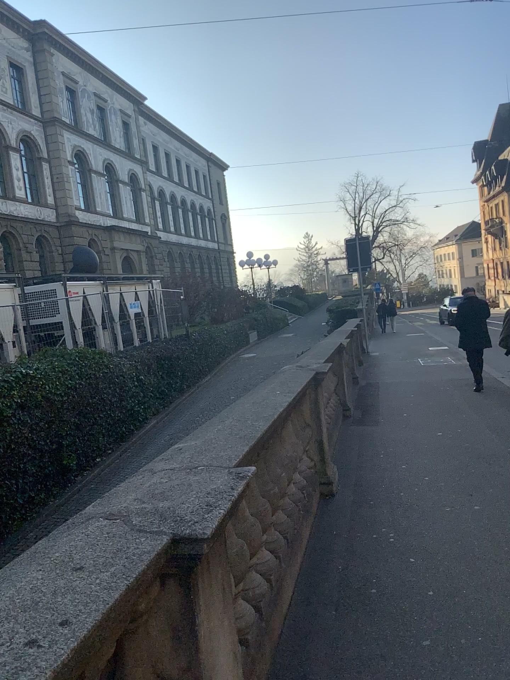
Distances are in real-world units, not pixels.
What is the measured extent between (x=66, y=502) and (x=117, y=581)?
0.65 m

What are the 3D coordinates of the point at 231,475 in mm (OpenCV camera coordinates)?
(-71, 449, 1772)

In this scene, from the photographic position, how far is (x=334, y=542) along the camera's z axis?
3688 millimetres

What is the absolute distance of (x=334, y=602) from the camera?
2.93 metres

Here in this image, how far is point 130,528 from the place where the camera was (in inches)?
53.3

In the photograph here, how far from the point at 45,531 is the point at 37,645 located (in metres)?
0.50

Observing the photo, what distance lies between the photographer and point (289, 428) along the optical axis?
3822 millimetres

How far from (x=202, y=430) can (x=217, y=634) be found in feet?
2.73

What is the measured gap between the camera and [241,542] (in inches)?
79.9

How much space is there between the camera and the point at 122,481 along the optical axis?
1809mm

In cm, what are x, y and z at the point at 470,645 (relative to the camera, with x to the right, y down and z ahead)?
(97, 141, 253)

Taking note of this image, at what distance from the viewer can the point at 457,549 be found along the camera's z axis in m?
3.44

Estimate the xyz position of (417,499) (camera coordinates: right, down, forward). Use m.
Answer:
(1.25, 1.28, 4.32)

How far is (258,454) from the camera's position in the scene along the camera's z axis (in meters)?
2.69

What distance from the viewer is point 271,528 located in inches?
115
